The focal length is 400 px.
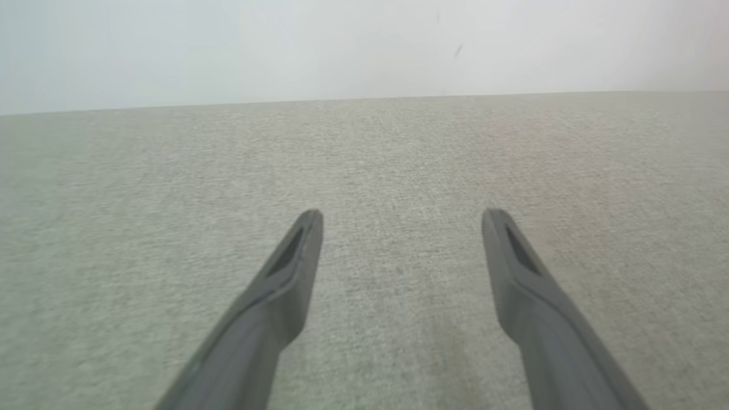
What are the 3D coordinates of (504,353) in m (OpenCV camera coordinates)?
(0.044, 0.046, 0.118)

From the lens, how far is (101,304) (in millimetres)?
135

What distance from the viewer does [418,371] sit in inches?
4.52

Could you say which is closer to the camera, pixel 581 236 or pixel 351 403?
pixel 351 403

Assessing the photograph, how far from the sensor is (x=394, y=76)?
501 mm

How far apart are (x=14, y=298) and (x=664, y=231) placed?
25.5 centimetres

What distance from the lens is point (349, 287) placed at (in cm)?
14.1

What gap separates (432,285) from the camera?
142 mm

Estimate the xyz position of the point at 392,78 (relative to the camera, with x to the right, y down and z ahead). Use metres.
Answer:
(0.037, -0.159, 0.502)

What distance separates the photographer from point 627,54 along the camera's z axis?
540 millimetres

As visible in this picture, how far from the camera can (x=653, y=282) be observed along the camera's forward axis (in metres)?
0.142

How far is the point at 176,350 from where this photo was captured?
120 millimetres

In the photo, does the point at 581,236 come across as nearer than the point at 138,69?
Yes

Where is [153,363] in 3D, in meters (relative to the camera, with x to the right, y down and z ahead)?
(-0.061, 0.046, 0.117)

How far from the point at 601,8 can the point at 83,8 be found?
1.974 feet

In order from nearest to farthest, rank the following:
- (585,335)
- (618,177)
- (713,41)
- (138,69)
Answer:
1. (585,335)
2. (618,177)
3. (138,69)
4. (713,41)

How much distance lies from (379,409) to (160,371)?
0.207 ft

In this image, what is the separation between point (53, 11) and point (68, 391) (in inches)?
17.27

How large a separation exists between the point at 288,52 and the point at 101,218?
0.343 meters

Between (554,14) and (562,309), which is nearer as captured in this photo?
(562,309)

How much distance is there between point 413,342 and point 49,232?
150 millimetres

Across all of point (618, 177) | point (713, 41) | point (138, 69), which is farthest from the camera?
point (713, 41)

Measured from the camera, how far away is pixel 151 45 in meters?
0.435
